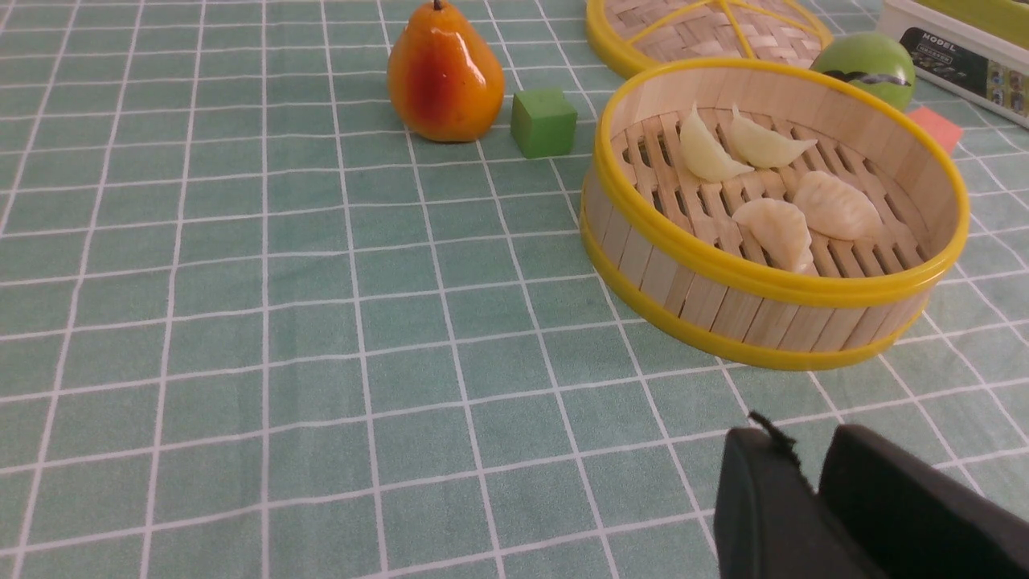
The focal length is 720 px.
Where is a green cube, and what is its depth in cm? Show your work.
Pixel: (544, 115)
Edge pixels: (541, 89), (547, 156)
Size in pixels = sqrt((547 - 541)**2 + (156 - 89)**2) = 67 px
Physical size ~ 4.6 cm
Depth = focal length * physical size / size in pixels = 720 * 4.6 / 67 = 49.4 cm
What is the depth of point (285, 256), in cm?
42.4
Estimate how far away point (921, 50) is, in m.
0.63
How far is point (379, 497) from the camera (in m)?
0.33
